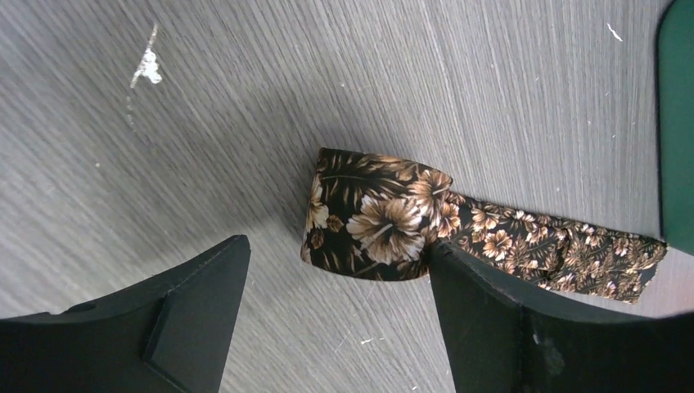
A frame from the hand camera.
How long would a straight line from the surface at (563, 83) to the table located at (245, 98) be? Give it in cm. Roughly is fine. Return JSON. -> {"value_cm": 21}
Is the surface at (571, 123) or the surface at (187, 70) the nearer one? Return JSON. -> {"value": "surface at (187, 70)"}
Depth to the table located at (245, 98), please. Give it in cm. Roughly is fine. Return JSON. -> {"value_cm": 14}
